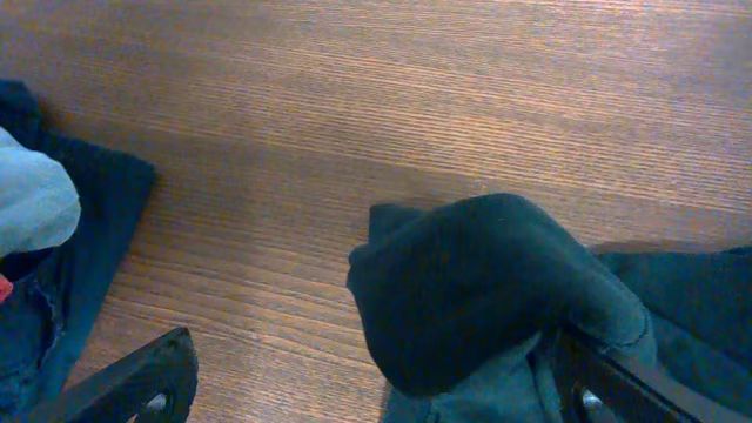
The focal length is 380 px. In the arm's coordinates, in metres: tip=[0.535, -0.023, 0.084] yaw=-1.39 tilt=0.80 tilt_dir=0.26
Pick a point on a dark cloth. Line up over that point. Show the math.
Dark cloth: pixel (64, 275)
Spot straight below the gripper: (388, 348)
Error right in the image ≈ -0.148 m
Error up in the image ≈ 0.029 m
Image right, in the arm's axes = (cos(yaw), sin(yaw)) = (cos(-1.39), sin(-1.39)) = (0.180, -0.984)
Image up, in the arm's axes = (-sin(yaw), cos(yaw)) = (0.984, 0.180)
Move = error right × image right + error up × image up = -0.148 × (0.180, -0.984) + 0.029 × (0.984, 0.180) = (0.002, 0.151) m
Target = tip + move = (0.535, -0.023) + (0.002, 0.151) = (0.537, 0.128) m
Length of the move = √(0.002² + 0.151²) = 0.151 m
Lined up to begin with (within 0.02 m)? 0.151 ≥ 0.02, so no
